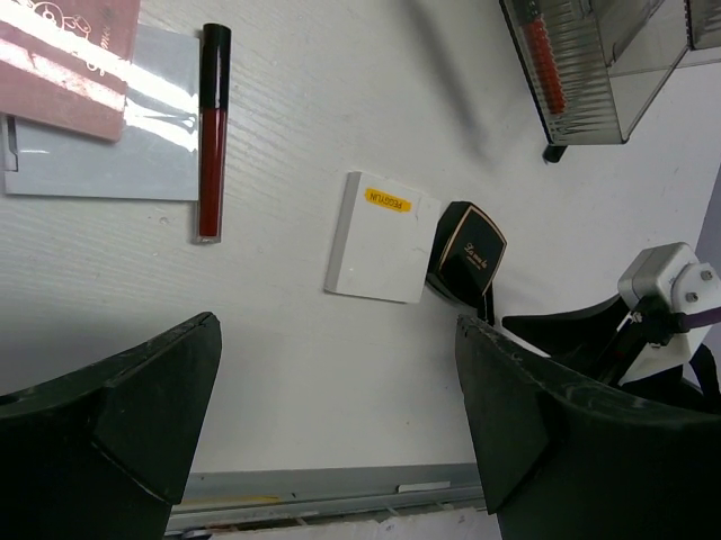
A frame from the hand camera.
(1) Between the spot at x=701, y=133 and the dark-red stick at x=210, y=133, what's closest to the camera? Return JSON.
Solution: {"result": "dark-red stick at x=210, y=133"}
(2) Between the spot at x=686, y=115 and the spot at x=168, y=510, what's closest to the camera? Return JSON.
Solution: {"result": "spot at x=168, y=510"}
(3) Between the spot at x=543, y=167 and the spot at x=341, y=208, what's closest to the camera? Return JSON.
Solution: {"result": "spot at x=341, y=208"}
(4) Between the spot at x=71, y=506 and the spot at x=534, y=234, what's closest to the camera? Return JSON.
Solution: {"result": "spot at x=71, y=506"}
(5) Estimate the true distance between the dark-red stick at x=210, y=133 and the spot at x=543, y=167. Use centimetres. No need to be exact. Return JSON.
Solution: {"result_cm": 31}
